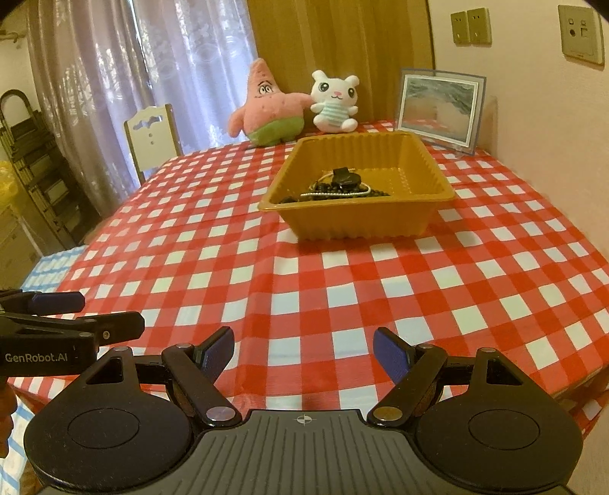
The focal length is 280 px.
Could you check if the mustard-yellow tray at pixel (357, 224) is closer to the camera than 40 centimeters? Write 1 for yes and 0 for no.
1
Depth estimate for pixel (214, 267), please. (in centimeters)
34.0 centimeters
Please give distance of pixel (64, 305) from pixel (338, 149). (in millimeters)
469 millimeters
